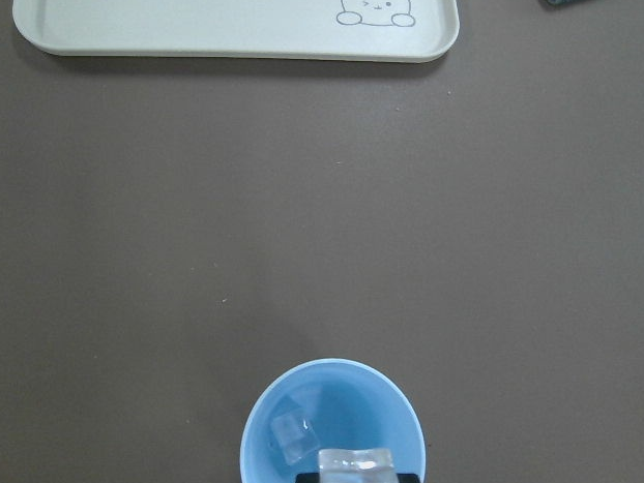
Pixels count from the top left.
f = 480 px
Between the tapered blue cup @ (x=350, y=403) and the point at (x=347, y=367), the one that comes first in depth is the point at (x=347, y=367).
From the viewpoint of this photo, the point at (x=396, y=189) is 32.0 cm away.
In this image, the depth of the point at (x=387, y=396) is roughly 21.7 cm.
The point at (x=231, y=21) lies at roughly 33.9 cm from the camera.
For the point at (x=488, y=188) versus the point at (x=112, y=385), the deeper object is the point at (x=488, y=188).
